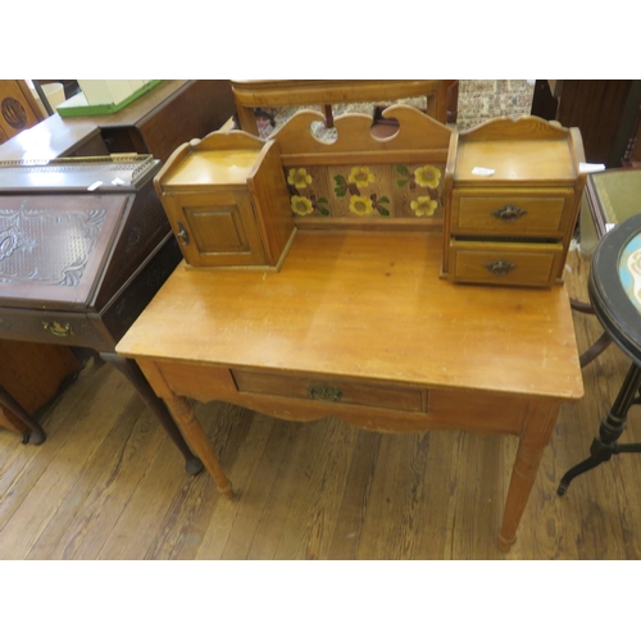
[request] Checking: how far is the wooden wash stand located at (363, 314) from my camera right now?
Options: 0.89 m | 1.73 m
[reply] 1.73 m
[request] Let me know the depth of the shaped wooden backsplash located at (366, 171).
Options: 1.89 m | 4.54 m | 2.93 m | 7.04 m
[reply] 1.89 m
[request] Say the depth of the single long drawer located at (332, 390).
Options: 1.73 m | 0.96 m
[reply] 1.73 m
